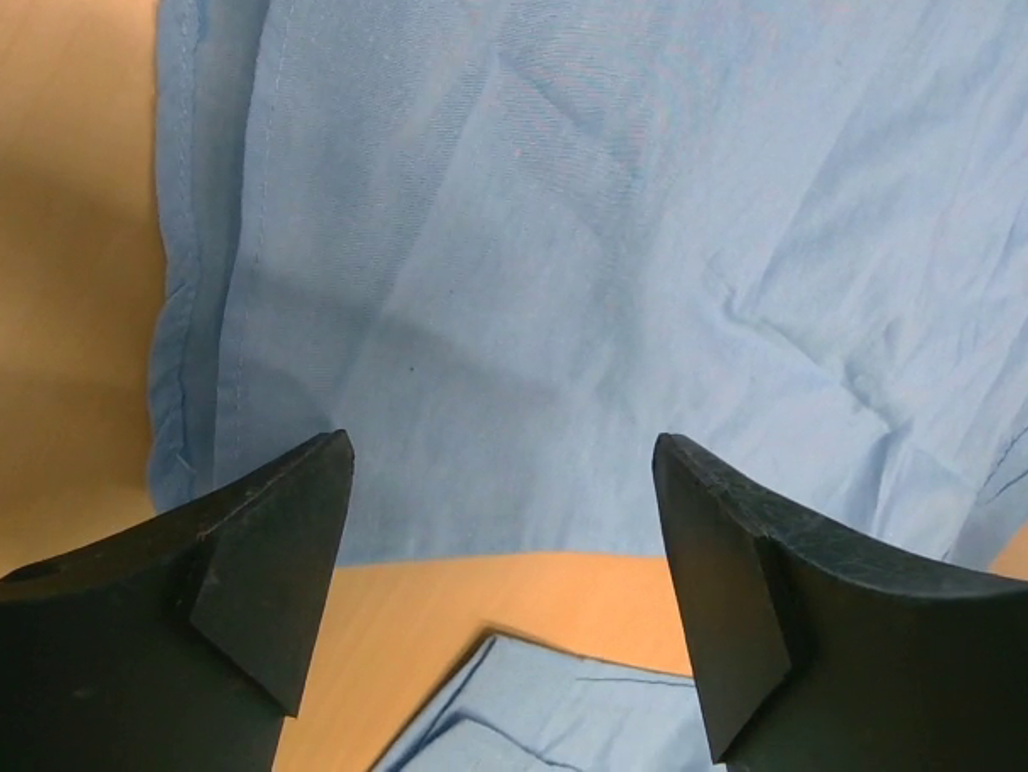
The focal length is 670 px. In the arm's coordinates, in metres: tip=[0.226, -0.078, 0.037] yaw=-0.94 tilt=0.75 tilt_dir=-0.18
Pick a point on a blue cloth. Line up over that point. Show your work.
Blue cloth: pixel (574, 207)
Spot straight below the gripper: (440, 399)
Offset right in the image ≈ 0.041 m
Offset up in the image ≈ 0.044 m
Image right, in the arm's axes = (cos(yaw), sin(yaw)) = (cos(-0.94), sin(-0.94)) = (0.590, -0.808)
Image up, in the arm's axes = (-sin(yaw), cos(yaw)) = (0.808, 0.590)
Move = offset right · image right + offset up · image up = 0.041 · (0.590, -0.808) + 0.044 · (0.808, 0.590) = (0.060, -0.007) m
Goal = tip + move = (0.226, -0.078) + (0.060, -0.007) = (0.286, -0.085) m
Distance to move = √(0.060² + (-0.007)²) = 0.060 m
Already lined up (within 0.02 m)? 0.060 ≥ 0.02, so no
